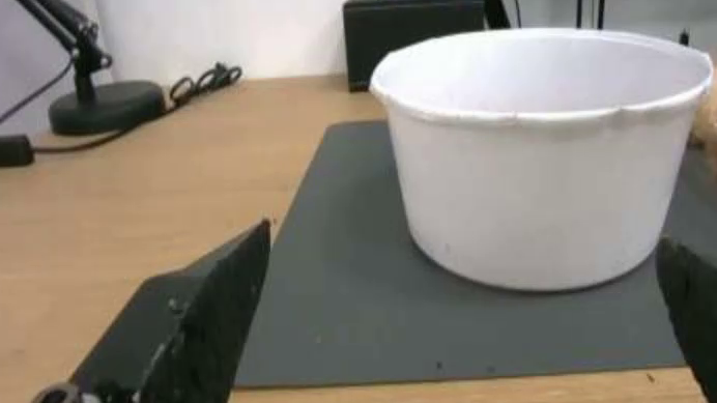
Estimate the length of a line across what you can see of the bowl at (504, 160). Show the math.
True size ≈ 17.5 cm
Endpoints: (395, 160), (681, 160)
Size in pixels = 681 - 395 = 286 px
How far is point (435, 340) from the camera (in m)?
0.285
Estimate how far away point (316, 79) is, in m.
0.811
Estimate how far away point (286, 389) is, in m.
0.266
